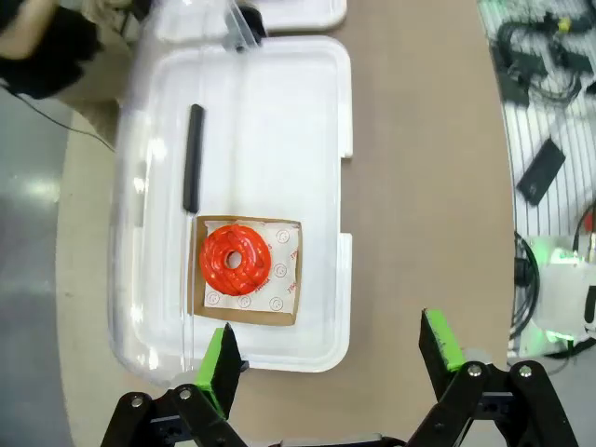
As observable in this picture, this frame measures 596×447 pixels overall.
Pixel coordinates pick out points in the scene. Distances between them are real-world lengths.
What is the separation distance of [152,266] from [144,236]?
2.8cm

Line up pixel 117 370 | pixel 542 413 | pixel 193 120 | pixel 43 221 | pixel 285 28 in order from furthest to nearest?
1. pixel 43 221
2. pixel 117 370
3. pixel 285 28
4. pixel 193 120
5. pixel 542 413

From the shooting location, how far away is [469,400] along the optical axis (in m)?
0.081

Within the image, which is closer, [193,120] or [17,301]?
[193,120]

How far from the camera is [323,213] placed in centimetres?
43.7

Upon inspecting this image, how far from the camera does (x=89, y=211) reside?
143.3 centimetres

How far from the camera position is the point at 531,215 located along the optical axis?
55.2 cm

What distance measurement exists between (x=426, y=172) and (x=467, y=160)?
7.0cm

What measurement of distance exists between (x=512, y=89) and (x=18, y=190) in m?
2.309

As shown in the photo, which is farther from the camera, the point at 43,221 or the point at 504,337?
the point at 43,221

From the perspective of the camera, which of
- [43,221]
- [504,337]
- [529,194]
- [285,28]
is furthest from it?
[43,221]

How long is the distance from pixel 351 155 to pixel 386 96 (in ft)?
0.375

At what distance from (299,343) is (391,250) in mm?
171

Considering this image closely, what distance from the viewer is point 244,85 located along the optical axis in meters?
0.461

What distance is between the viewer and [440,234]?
1.412ft

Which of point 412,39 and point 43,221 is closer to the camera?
point 412,39

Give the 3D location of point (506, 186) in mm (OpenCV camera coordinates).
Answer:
(307, -60, 426)

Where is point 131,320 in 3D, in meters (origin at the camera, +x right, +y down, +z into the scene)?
(-0.156, 0.088, 0.284)

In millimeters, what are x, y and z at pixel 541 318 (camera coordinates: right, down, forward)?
(456, 169, 495)

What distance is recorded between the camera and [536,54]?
0.557 metres

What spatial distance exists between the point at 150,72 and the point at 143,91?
0.022 metres

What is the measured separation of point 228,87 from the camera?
18.27 inches

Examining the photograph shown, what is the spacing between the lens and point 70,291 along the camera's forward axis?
1.411 m
